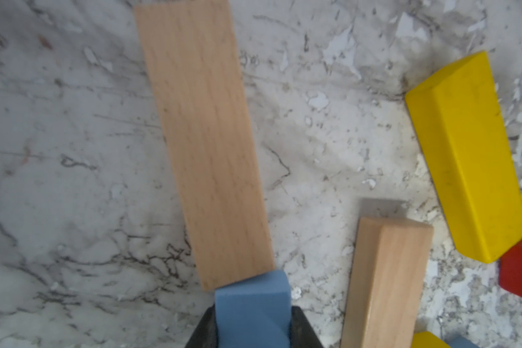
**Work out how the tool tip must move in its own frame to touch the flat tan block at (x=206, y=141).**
The fingertips will meet the flat tan block at (x=206, y=141) after a gripper-frame move of 1.5 cm left, 7.0 cm up and 1.0 cm forward.

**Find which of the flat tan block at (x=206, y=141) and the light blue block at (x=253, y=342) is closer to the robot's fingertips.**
Between the flat tan block at (x=206, y=141) and the light blue block at (x=253, y=342), the end effector is closest to the light blue block.

